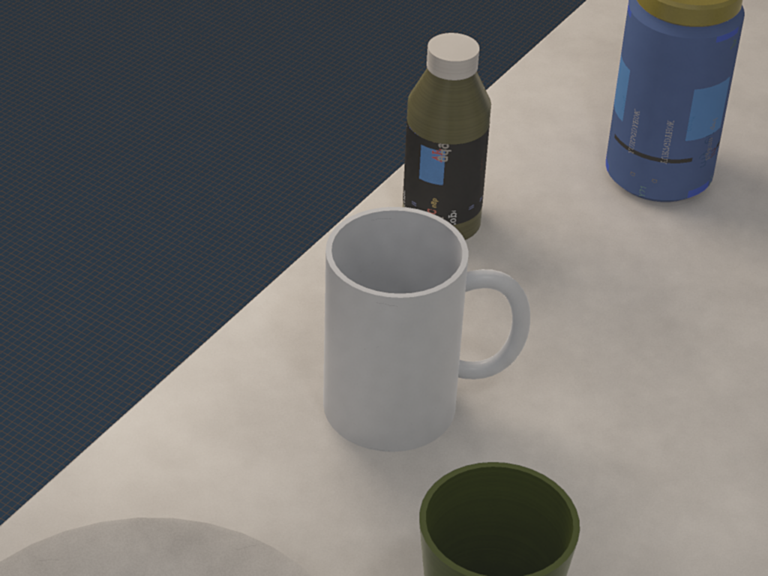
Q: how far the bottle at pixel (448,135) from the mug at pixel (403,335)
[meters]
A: ~0.181m
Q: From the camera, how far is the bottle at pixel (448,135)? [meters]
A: ~1.034m
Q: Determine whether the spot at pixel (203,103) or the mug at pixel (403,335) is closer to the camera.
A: the mug at pixel (403,335)
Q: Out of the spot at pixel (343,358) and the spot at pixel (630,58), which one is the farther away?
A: the spot at pixel (630,58)
